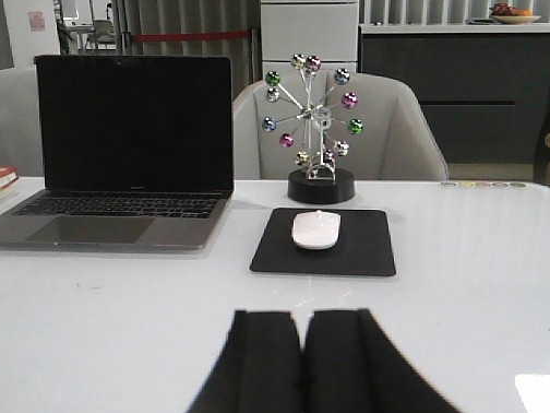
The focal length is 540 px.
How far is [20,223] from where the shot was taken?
726 mm

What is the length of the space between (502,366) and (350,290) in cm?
16.8

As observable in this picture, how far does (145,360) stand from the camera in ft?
1.505

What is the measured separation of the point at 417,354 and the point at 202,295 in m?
0.223

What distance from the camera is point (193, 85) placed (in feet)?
2.650

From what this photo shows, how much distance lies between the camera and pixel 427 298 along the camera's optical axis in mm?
543

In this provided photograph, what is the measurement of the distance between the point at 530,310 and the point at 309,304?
0.707ft

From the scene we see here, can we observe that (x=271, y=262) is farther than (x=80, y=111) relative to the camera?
No

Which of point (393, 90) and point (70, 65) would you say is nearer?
point (70, 65)

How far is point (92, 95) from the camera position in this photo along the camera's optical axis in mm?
828

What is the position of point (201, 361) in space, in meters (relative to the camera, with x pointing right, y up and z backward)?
(-0.062, -0.130, -0.456)

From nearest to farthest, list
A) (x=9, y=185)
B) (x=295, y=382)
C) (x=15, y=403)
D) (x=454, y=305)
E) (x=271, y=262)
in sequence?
(x=295, y=382) → (x=15, y=403) → (x=454, y=305) → (x=271, y=262) → (x=9, y=185)

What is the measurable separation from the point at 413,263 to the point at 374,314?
12.3cm

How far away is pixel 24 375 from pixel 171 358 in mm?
115

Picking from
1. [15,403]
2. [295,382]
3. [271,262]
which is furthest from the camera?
[271,262]

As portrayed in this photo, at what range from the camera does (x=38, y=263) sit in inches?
24.78

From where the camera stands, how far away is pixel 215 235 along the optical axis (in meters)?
0.699

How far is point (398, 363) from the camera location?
0.096 metres

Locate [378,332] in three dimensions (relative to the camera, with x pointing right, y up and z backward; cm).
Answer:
(2.1, -2.5, -10.6)

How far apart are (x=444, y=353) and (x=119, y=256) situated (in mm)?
384

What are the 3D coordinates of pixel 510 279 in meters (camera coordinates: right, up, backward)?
(0.256, -0.079, -0.579)

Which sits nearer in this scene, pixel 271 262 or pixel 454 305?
pixel 454 305

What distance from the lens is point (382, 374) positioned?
0.302 feet
